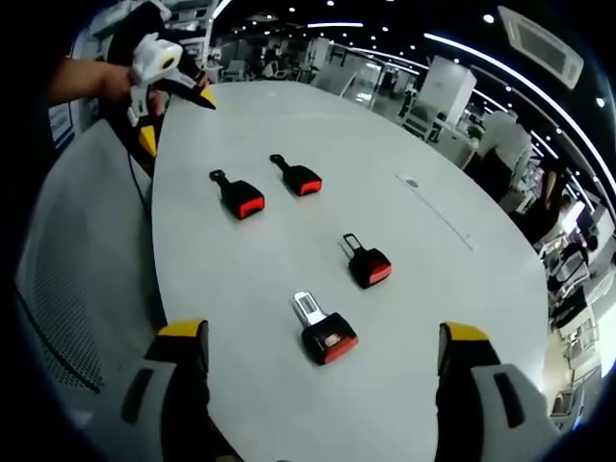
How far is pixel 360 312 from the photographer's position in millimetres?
243

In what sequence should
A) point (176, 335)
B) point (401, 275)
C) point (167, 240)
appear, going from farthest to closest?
point (401, 275), point (167, 240), point (176, 335)

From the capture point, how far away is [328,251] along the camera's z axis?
297 millimetres

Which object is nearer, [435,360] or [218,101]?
[435,360]

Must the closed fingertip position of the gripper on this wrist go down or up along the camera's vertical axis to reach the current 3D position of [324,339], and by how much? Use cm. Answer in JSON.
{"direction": "down", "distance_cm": 4.5}

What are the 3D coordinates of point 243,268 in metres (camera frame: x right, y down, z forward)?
(-0.093, 0.042, 0.249)

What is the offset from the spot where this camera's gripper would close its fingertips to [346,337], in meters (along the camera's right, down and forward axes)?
(0.030, 0.046, 0.069)

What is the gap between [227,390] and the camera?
0.489ft

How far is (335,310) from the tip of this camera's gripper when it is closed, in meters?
0.119

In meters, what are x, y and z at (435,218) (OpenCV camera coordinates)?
(0.289, -0.041, 0.428)

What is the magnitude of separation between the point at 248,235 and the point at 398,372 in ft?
0.911

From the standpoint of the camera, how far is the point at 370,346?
0.214 m

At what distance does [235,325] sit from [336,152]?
19.31 inches

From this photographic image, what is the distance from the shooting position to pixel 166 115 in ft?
1.904

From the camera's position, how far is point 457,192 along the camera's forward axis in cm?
59.2

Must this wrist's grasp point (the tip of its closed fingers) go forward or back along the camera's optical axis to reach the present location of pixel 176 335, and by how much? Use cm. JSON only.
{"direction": "back", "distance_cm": 4.7}

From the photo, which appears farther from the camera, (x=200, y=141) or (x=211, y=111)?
(x=211, y=111)

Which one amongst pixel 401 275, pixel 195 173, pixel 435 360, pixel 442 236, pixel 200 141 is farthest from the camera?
pixel 200 141

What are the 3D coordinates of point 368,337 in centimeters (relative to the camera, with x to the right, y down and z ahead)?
(6.5, 12.5, 22.2)

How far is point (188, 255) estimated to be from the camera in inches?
9.41

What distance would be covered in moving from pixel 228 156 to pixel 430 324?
51.4 centimetres

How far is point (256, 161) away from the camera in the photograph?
1.377 feet

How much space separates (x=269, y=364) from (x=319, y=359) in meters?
0.053

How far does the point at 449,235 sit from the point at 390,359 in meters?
0.330

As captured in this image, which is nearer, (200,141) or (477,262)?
(477,262)

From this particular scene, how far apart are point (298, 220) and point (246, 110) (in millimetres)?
651

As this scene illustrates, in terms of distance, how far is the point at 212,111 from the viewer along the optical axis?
2.095 ft
